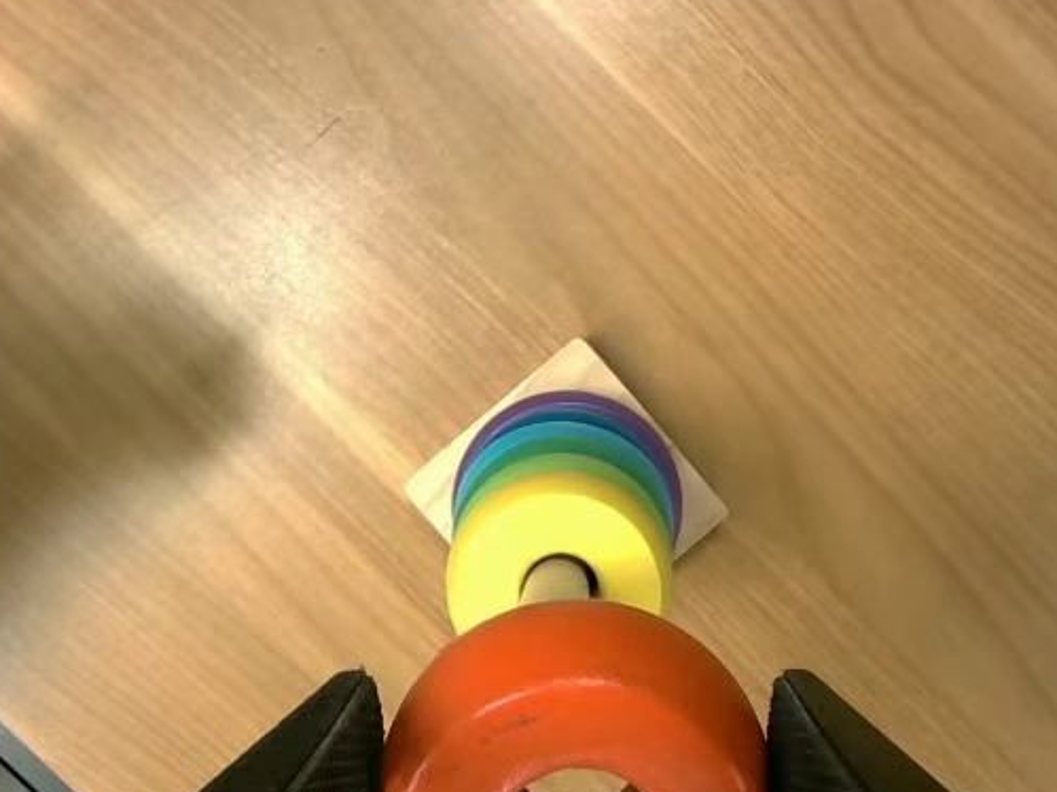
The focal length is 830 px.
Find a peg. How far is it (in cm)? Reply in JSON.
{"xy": [556, 581], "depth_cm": 16.7}
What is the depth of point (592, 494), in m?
0.17
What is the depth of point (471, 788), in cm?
8.2
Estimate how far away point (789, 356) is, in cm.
30.9
